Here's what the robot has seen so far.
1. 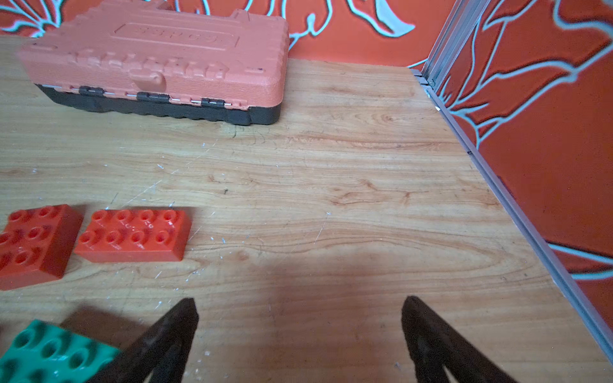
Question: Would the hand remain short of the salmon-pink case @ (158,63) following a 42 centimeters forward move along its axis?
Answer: No.

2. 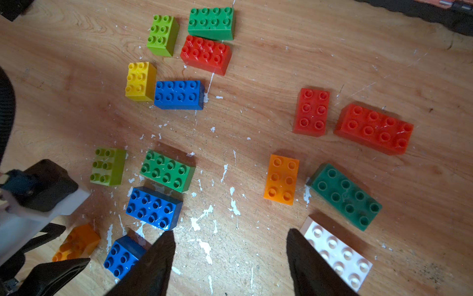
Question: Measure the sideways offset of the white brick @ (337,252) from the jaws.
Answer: Compared with the fingertips, the white brick @ (337,252) sits off to the side by 10.6 centimeters right.

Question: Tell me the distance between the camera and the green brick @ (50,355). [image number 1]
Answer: From where the picture was taken, the green brick @ (50,355) is about 11.3 centimeters away.

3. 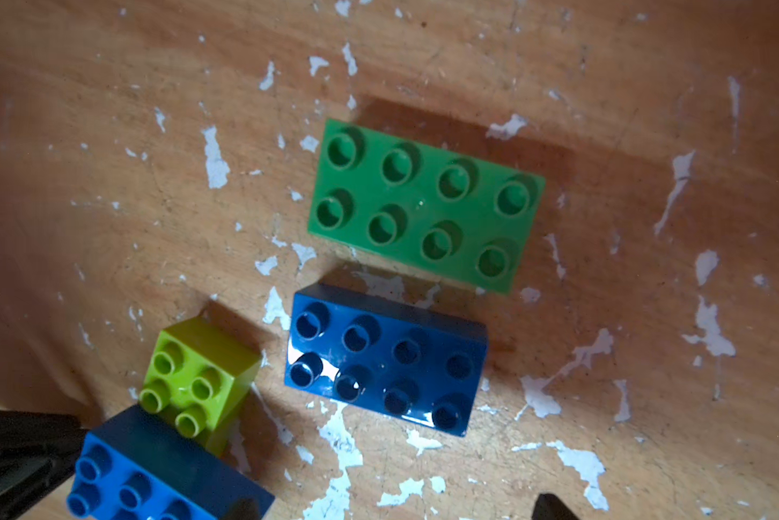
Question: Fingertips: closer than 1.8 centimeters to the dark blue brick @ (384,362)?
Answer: No.

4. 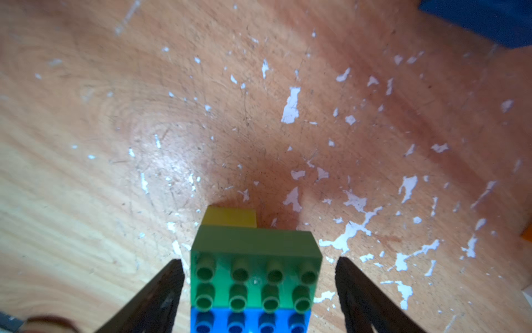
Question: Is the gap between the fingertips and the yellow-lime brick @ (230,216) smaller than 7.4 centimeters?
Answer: Yes.

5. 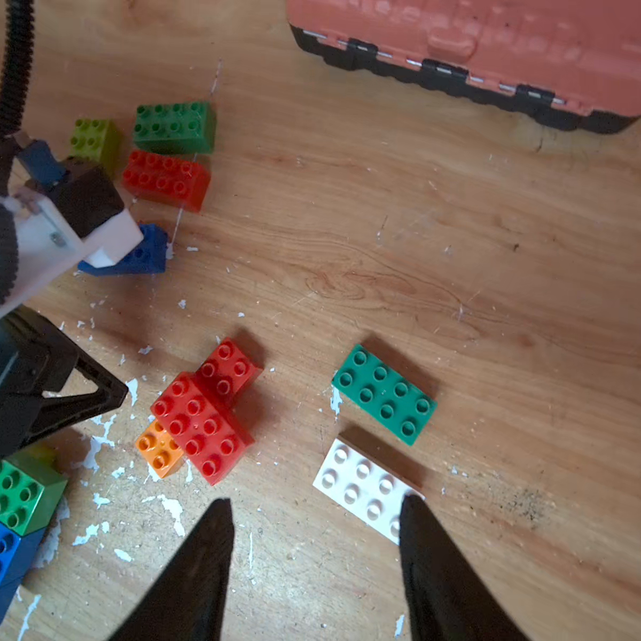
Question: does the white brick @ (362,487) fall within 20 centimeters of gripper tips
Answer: Yes.

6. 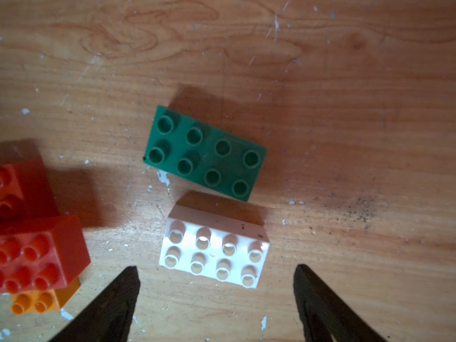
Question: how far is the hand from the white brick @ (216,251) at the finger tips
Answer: From the end effector fingertips to the white brick @ (216,251) it is 2.4 centimeters.

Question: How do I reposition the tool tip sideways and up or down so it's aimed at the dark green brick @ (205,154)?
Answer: For a straight-on approach to the dark green brick @ (205,154), shift the end effector 0.8 centimeters left and 4.6 centimeters up.

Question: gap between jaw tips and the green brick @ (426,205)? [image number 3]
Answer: The gap between the jaw tips and the green brick @ (426,205) is about 7.9 centimeters.

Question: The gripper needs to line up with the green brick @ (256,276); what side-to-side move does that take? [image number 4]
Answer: Measured left/right from the fingertips, the green brick @ (256,276) sits 0.3 centimeters left.

